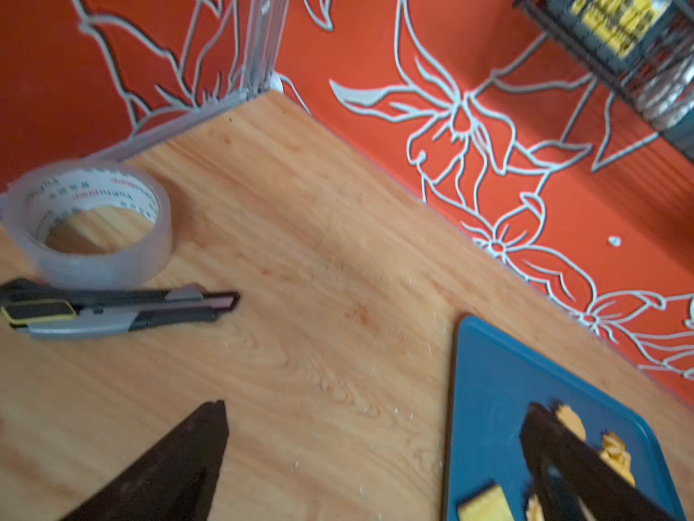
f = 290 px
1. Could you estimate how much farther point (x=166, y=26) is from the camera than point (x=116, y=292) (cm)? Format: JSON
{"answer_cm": 7.8}
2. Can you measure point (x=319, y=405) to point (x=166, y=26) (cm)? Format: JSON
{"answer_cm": 39.3}
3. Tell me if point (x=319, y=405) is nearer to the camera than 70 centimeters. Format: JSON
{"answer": true}
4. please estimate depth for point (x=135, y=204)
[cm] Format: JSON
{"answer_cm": 28.6}
